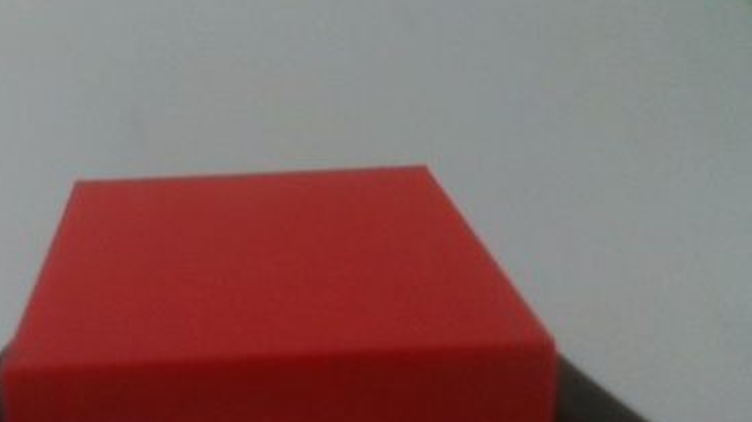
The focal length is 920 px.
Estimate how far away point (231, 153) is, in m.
0.237
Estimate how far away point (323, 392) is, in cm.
8.7
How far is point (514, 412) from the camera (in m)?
0.095
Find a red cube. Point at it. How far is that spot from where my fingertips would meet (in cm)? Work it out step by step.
Where the fingertips would meet: pixel (285, 389), depth ~ 11.9 cm
Red cube: pixel (280, 359), depth ~ 8.5 cm
Forward = object depth - fingertip depth = 8.5 - 11.9 = -3.4 cm
Right of the fingertips ~ -0.2 cm
Down from the fingertips ~ -1.1 cm
Distance = sqrt(forward**2 + right**2 + down**2) = sqrt((-3.4)**2 + (-0.2)**2 + (-1.1)**2) = 3.6 cm
